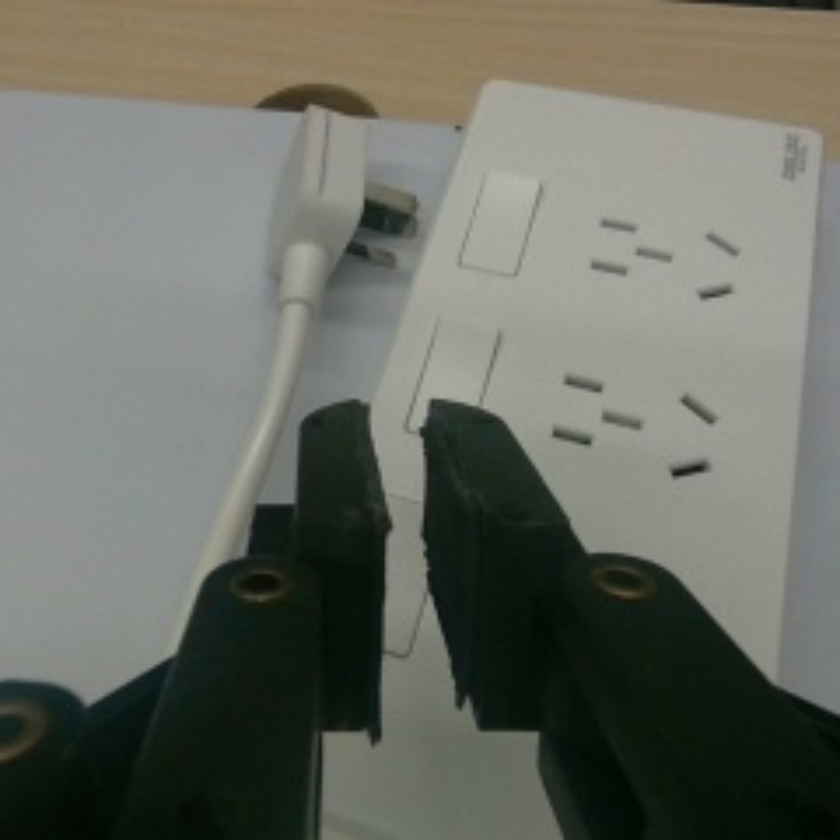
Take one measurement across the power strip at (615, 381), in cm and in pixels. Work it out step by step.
Actual span ≈ 8.6 cm
Opposite edges: (389, 362), (801, 397)
Span in pixels = √((801 − 389)² + (397 − 362)²) = 413 px
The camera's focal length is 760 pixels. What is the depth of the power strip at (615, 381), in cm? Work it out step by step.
Distance from the camera = focal length × actual span ÷ span in pixels = 760 × 8.6 ÷ 413 = 15.8 cm
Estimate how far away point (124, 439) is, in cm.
19.4
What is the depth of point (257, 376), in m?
0.199
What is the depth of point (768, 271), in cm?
17.0
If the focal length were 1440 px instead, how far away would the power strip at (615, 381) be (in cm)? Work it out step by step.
Distance from the camera = focal length × actual span ÷ span in pixels = 1440 × 8.6 ÷ 413 = 30.0 cm
